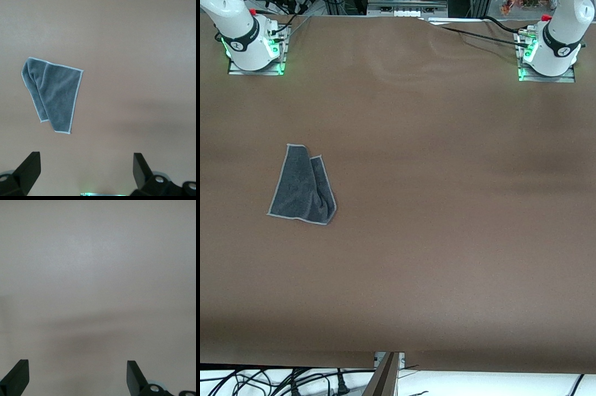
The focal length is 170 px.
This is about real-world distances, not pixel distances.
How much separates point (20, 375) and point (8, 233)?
51.8 cm

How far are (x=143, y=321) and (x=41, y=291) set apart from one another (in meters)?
0.36

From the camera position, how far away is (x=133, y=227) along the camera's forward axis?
53.3 cm

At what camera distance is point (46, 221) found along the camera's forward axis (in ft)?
1.69

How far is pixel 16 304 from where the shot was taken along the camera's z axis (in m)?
0.54

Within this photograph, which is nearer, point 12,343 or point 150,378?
point 12,343

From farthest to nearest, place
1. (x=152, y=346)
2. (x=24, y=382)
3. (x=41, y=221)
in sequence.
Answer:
(x=152, y=346) → (x=41, y=221) → (x=24, y=382)

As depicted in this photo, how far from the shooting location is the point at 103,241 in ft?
1.75

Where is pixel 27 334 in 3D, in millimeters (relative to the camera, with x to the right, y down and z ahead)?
(-243, 127, 557)

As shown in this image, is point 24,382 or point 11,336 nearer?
point 24,382

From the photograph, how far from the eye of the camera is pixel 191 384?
61.6 cm

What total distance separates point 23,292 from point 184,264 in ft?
1.77

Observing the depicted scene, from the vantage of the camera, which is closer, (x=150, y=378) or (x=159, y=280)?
(x=159, y=280)

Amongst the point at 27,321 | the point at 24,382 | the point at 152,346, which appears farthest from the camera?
the point at 152,346

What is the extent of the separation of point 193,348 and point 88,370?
38.0 centimetres

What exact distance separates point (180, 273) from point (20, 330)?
1.865ft

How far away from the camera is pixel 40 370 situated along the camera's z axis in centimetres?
57.6

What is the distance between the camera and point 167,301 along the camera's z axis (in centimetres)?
57.0

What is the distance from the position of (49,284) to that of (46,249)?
0.11m

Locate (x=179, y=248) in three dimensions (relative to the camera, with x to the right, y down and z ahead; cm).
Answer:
(26.4, -15.9, 55.1)

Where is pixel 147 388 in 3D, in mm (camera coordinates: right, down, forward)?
(31, 58, 106)

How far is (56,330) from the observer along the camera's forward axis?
0.56 m

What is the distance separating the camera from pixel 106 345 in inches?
22.75
